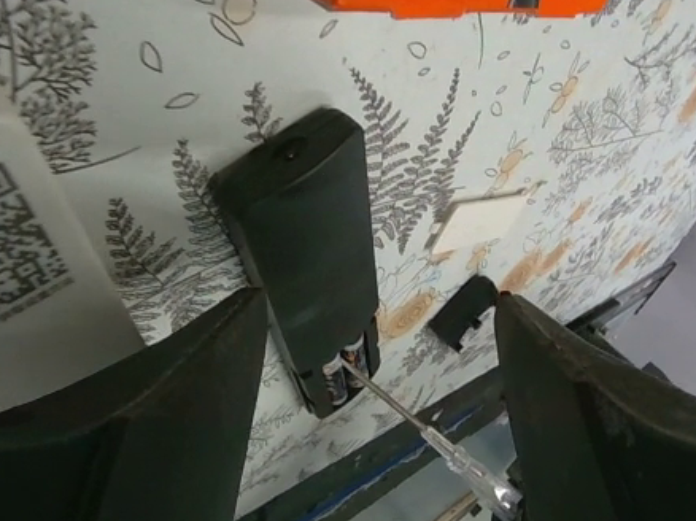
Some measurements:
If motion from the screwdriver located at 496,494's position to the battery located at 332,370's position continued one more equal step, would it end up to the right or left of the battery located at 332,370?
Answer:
left
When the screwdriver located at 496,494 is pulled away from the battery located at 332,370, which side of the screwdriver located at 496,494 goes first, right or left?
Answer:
right
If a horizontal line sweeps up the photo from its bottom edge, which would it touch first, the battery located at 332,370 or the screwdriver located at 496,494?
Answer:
the screwdriver
